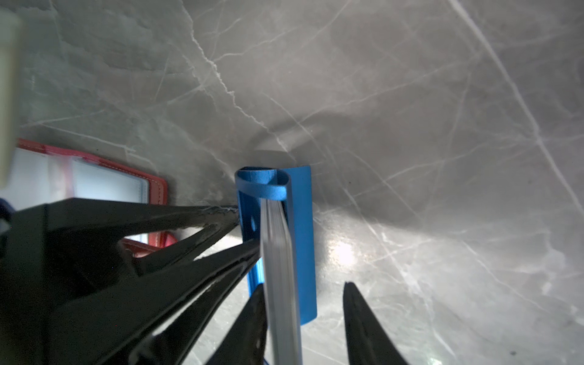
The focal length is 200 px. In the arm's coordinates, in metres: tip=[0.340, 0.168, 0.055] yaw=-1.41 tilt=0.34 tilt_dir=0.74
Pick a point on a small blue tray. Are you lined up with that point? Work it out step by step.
Small blue tray: pixel (301, 221)
Spot straight below the gripper: (301, 294)
Error right in the image ≈ -0.007 m
Error up in the image ≈ 0.019 m
Image right, in the arm's axes = (cos(yaw), sin(yaw)) = (cos(-1.41), sin(-1.41)) = (0.160, -0.987)
Image up, in the arm's axes = (-sin(yaw), cos(yaw)) = (0.987, 0.160)
Move = error right · image right + error up · image up = -0.007 · (0.160, -0.987) + 0.019 · (0.987, 0.160) = (0.018, 0.010) m
Goal = tip + move = (0.340, 0.168) + (0.018, 0.010) = (0.358, 0.178) m
Distance to move = √(0.018² + 0.010²) = 0.021 m
Lined up (within 0.02 m)? 0.021 ≥ 0.02, so no
